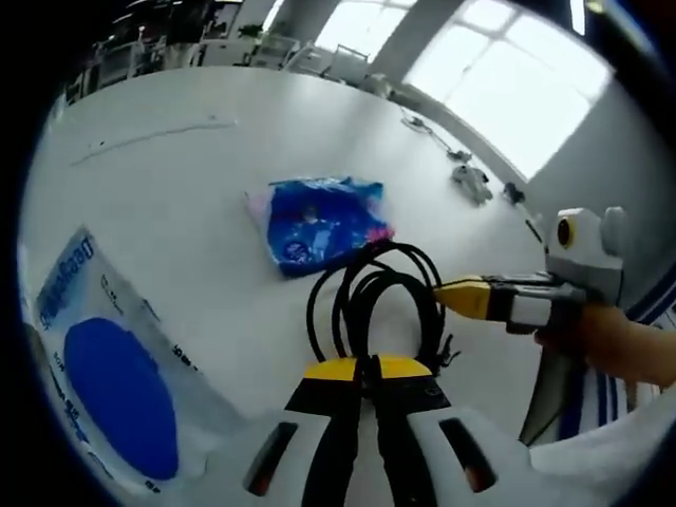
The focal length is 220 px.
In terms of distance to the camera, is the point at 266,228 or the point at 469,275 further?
the point at 469,275

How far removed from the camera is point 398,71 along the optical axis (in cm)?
186.9

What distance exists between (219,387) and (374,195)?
0.218 meters

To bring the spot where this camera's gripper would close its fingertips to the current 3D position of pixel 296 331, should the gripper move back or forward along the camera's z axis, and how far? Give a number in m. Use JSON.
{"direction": "forward", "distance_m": 0.018}

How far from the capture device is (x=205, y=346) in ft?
0.347

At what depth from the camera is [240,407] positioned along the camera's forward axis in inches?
3.77

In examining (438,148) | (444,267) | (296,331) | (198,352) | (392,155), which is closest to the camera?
(198,352)

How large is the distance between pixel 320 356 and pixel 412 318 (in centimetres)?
9.7

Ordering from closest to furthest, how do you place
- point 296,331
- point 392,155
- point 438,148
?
point 296,331, point 392,155, point 438,148

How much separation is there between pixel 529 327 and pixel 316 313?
166 millimetres

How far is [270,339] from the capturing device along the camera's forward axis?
0.131 meters

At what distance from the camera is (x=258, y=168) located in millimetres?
219

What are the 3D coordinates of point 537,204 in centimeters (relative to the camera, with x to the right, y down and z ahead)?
(153.8, -48.6, 145.2)

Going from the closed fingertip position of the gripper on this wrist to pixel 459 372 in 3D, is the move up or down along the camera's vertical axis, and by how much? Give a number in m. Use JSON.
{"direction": "down", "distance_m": 0.059}

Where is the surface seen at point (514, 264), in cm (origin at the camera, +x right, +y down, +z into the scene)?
(35.9, 1.0, 43.0)

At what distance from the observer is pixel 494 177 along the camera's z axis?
1.177 meters

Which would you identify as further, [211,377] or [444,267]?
[444,267]

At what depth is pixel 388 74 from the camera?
1.964 meters

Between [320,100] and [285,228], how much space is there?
0.504m

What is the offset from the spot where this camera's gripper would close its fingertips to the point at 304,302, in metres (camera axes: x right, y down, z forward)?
(-0.038, -0.020, 0.034)

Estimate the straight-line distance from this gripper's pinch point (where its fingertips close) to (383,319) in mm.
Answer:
62

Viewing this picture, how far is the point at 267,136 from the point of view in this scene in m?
0.266

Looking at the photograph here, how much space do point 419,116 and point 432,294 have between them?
142.0cm

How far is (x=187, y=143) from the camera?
188 mm

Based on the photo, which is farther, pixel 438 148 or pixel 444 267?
pixel 438 148

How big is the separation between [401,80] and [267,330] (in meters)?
2.779

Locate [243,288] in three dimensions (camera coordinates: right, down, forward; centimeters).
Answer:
(-8.1, 2.0, 14.1)
